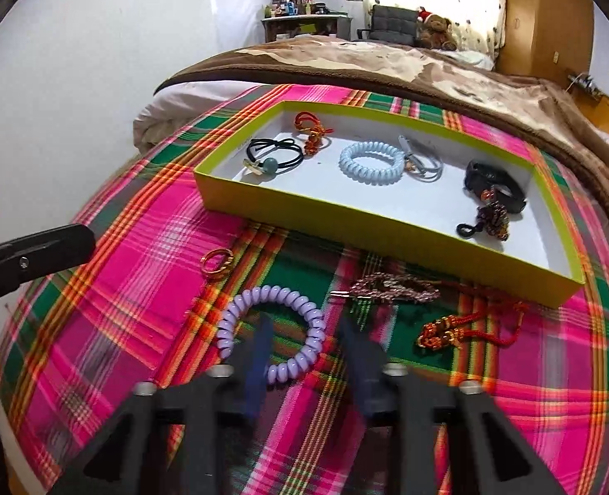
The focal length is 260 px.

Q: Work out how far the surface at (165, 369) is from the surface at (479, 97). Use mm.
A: approx. 1057 millimetres
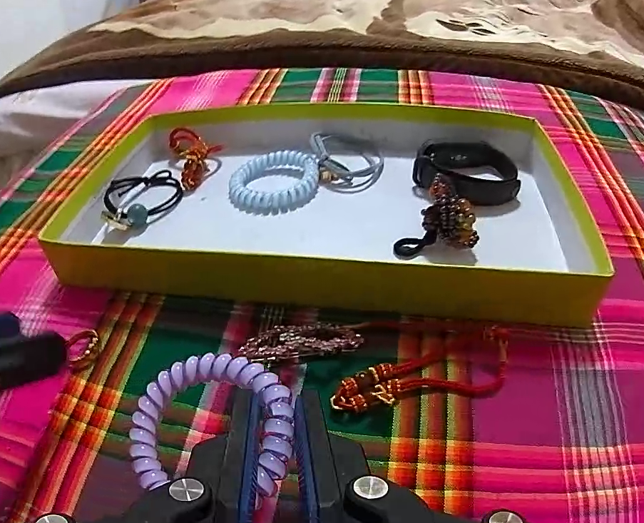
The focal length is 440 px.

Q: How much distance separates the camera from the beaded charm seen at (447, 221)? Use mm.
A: approx. 203 millimetres
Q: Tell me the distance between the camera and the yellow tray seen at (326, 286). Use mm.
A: approx. 184 millimetres
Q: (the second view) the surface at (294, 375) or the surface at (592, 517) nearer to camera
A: the surface at (592, 517)
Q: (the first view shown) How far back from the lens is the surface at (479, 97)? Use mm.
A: approx. 637 millimetres
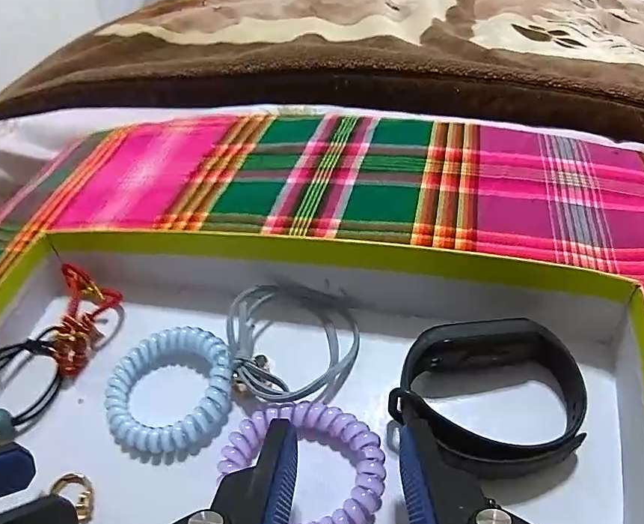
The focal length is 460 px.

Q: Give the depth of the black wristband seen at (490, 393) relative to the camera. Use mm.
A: approx. 149 millimetres
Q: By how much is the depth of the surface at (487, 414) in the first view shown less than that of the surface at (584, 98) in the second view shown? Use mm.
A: 311 millimetres
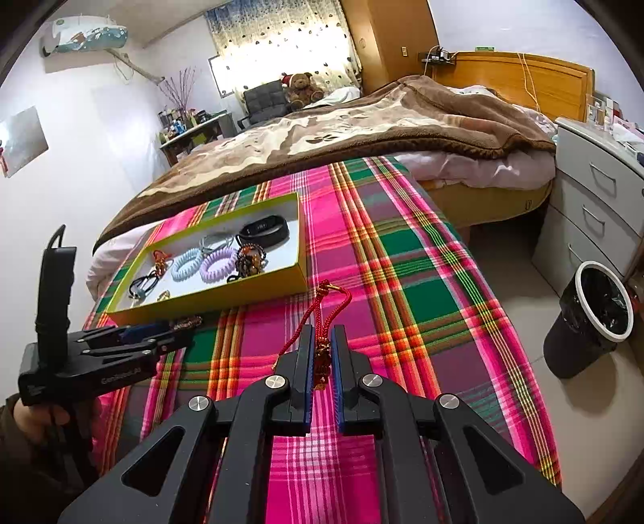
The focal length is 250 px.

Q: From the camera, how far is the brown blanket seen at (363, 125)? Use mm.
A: approx. 969 millimetres
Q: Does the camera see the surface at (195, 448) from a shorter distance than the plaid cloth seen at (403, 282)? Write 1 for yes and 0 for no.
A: 1
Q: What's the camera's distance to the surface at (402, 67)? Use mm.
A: approx. 1367 millimetres
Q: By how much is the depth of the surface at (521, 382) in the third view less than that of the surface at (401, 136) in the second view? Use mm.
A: 136 millimetres
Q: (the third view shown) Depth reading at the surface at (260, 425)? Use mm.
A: approx. 145 millimetres
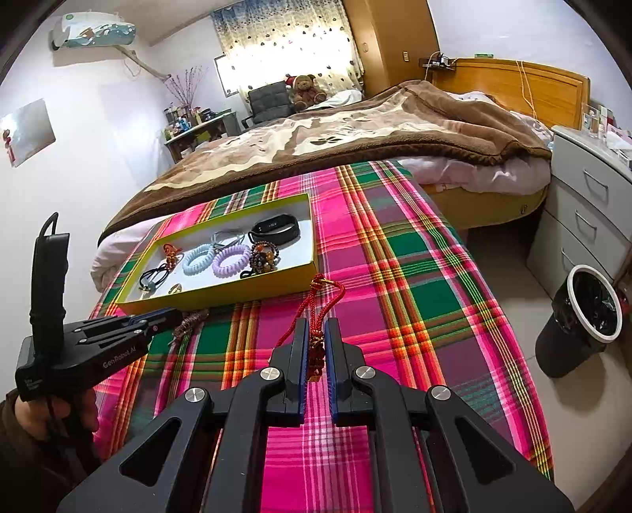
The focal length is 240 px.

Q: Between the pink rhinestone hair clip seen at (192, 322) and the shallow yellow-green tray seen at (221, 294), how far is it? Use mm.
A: approx. 52 millimetres
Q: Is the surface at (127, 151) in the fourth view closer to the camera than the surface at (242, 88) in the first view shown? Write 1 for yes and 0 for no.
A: 0
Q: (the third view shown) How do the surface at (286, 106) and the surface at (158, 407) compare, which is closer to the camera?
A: the surface at (158, 407)
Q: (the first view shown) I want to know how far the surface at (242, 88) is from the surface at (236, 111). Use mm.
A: approx. 267 millimetres
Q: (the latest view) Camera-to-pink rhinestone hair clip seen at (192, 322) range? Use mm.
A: approx. 237 millimetres
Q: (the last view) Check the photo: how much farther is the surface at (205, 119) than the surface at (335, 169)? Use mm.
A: approx. 1668 millimetres
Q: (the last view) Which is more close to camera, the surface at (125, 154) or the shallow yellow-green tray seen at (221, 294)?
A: the shallow yellow-green tray seen at (221, 294)
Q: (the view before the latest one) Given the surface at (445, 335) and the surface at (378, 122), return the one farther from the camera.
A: the surface at (378, 122)
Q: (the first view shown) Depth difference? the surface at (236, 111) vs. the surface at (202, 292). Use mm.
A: approx. 172 millimetres
